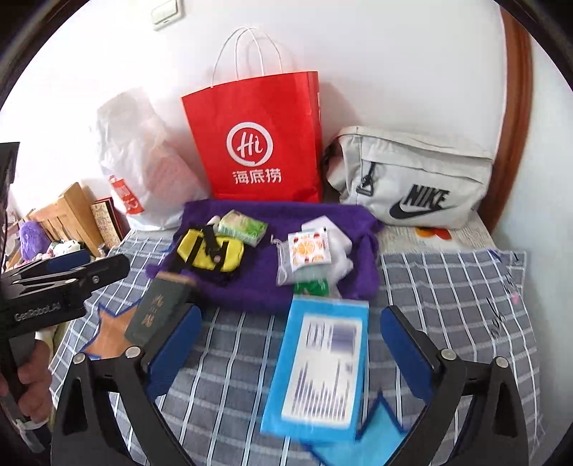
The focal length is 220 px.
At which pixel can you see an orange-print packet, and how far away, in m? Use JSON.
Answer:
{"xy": [310, 249], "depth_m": 0.327}

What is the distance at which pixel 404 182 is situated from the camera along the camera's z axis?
1.106 feet

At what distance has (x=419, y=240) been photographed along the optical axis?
370 mm

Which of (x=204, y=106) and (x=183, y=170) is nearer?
(x=204, y=106)

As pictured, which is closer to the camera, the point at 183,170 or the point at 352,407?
the point at 352,407

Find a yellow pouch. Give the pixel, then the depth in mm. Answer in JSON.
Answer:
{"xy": [211, 251], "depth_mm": 343}

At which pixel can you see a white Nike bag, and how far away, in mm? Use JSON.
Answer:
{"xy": [412, 179], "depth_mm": 331}

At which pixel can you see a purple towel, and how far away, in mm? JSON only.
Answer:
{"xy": [265, 283], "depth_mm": 333}

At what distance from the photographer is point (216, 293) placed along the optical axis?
11.52 inches

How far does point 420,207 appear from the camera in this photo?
1.151 ft

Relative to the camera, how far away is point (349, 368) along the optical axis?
0.185m

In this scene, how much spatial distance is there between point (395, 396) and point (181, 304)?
11.57 inches

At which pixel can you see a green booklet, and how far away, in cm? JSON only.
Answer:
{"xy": [158, 312], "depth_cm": 24.2}

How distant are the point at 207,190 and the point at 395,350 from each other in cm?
48.3

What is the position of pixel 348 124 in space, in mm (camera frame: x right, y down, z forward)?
(122, -254, 408)

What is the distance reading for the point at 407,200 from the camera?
350 mm

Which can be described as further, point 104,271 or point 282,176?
point 282,176

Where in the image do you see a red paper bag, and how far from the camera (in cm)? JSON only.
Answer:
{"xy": [258, 143], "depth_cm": 35.1}

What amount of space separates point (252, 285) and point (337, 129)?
357mm

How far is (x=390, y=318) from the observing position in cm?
9.9

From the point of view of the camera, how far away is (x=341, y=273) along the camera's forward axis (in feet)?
0.989

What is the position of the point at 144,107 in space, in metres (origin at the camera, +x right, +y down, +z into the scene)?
(-0.268, -0.251, 0.281)

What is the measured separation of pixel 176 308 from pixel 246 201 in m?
0.260
